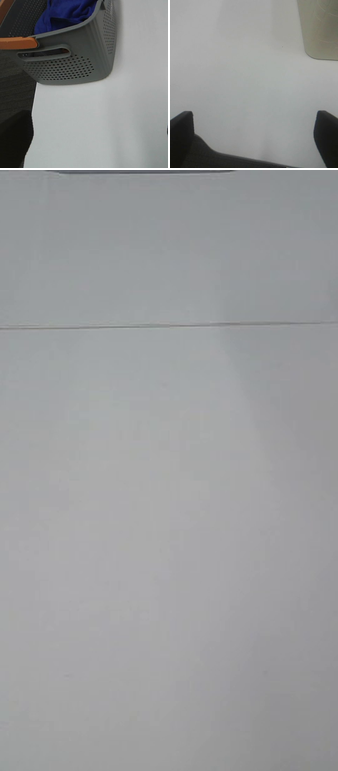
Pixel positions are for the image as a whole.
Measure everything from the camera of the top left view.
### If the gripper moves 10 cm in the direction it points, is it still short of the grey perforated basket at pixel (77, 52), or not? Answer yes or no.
Yes

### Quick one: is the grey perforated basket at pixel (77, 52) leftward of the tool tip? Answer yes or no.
Yes

